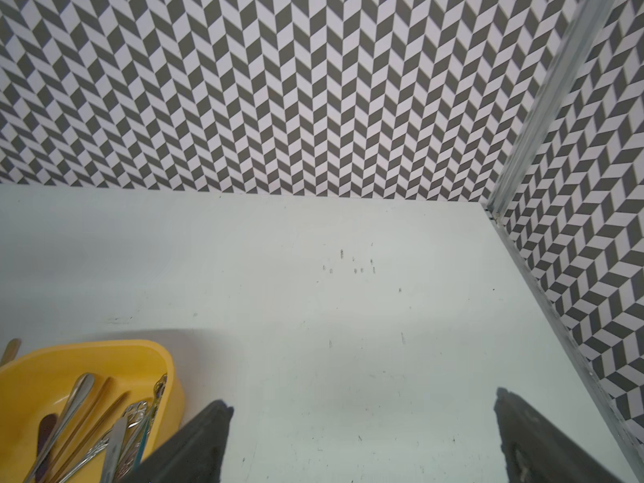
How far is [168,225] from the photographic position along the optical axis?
507mm

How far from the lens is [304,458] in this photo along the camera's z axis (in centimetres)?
26.7

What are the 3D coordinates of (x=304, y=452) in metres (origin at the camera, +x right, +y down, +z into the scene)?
(-0.017, 0.201, 0.270)

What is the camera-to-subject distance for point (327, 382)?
0.319 metres

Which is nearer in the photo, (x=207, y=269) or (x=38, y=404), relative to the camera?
(x=38, y=404)

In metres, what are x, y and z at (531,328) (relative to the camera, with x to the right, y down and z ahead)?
(0.309, 0.119, 0.368)

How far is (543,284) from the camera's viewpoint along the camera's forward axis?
47.2cm

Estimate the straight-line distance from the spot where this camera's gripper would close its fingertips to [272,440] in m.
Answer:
0.238

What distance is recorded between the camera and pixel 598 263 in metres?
0.366

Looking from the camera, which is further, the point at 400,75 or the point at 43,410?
the point at 400,75

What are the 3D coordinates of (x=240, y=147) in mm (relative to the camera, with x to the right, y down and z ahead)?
(-153, -168, 543)

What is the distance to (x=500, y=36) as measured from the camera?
16.05 inches

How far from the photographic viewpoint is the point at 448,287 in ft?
1.385

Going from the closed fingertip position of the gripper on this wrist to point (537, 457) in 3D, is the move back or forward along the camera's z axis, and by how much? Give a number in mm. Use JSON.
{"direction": "back", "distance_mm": 34}

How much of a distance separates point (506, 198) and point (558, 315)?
0.245 m

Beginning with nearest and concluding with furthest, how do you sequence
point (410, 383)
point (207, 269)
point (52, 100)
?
point (410, 383)
point (207, 269)
point (52, 100)

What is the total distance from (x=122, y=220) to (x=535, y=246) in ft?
2.515

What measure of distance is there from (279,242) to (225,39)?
0.302 meters

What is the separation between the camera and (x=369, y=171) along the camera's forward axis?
56.2 centimetres

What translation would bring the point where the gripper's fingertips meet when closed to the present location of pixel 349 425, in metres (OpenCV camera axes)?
(0.022, 0.133, 0.194)

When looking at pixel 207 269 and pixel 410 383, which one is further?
pixel 207 269

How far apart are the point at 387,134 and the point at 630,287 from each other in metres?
0.419

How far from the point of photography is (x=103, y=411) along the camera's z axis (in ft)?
0.976

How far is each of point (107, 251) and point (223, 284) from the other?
0.671ft

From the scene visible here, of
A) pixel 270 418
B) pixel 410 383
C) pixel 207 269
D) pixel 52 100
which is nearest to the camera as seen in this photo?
pixel 270 418

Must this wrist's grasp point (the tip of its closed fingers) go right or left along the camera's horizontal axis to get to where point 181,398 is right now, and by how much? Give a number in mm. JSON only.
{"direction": "left", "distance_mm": 152}

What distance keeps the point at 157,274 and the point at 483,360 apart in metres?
0.480
